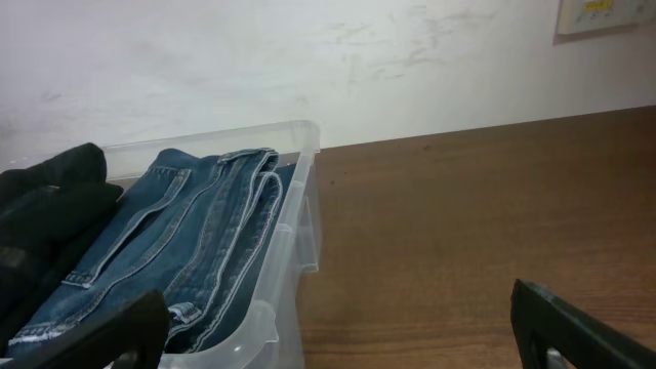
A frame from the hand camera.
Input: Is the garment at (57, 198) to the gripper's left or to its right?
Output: Left.
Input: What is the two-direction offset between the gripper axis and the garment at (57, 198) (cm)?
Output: 23.3 centimetres left / 6.0 centimetres down.
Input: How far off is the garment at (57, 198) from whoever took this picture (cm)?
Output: Around 28.6 centimetres.
